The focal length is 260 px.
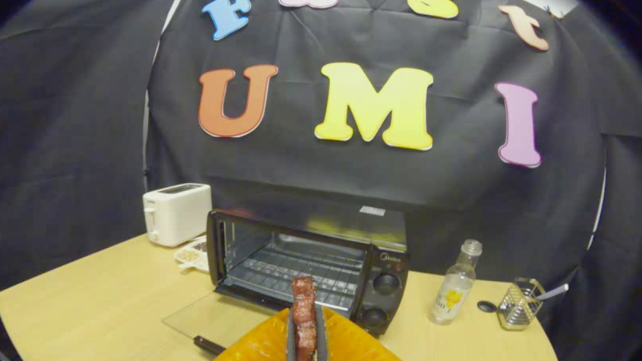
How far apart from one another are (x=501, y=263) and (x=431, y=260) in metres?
0.261

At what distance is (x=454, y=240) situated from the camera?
68.3 centimetres

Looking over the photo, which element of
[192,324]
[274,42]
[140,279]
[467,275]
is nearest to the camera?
[192,324]

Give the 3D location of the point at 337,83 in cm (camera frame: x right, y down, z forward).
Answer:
(5.8, -35.7, 76.0)

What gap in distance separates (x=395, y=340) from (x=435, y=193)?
48.9 centimetres

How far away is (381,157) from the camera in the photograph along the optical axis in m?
0.738

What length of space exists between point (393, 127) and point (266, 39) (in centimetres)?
58.5

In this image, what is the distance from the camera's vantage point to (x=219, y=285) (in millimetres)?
424

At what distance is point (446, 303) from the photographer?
0.380 meters

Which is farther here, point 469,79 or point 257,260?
point 469,79

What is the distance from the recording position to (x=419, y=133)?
70.7 centimetres

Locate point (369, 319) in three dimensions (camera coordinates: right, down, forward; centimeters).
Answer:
(8.2, 24.6, 33.9)

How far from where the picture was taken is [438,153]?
0.691 meters

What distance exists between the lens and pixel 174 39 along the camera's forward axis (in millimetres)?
813

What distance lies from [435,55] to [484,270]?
31.66 inches

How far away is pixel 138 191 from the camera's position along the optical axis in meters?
0.761

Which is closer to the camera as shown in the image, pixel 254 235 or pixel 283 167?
pixel 254 235

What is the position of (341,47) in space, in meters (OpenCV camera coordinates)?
(0.079, -0.520, 0.748)

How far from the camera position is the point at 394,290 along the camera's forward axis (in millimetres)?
327

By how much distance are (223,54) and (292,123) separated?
43.8 centimetres

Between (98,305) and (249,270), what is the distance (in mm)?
372

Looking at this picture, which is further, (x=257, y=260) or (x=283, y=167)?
(x=283, y=167)

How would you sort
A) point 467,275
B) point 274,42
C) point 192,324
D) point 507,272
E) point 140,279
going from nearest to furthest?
point 192,324 < point 467,275 < point 140,279 < point 507,272 < point 274,42
